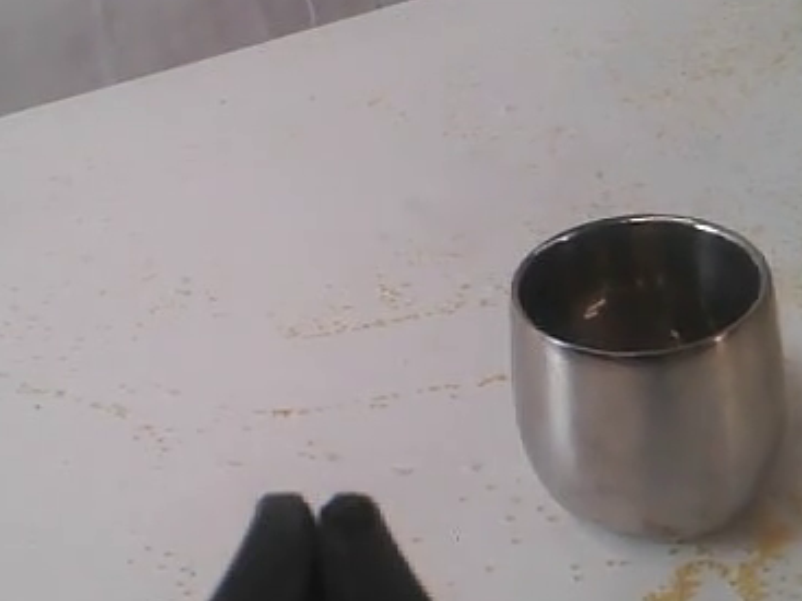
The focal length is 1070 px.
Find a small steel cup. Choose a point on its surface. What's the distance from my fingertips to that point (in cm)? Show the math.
Where the fingertips would meet: at (316, 573), depth ≈ 12.0 cm
Small steel cup: at (645, 324), depth ≈ 32.5 cm
Ahead = object depth - fingertip depth = 32.5 - 12.0 = 20.5 cm
Right of the fingertips ≈ 10.2 cm
Down from the fingertips ≈ -2.1 cm
Distance = √(ahead² + right² + down²) = √(20.5² + 10.2² + (-2.1)²) = 23.0 cm
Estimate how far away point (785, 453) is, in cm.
32.9
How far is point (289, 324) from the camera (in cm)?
44.0
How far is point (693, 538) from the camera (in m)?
0.31
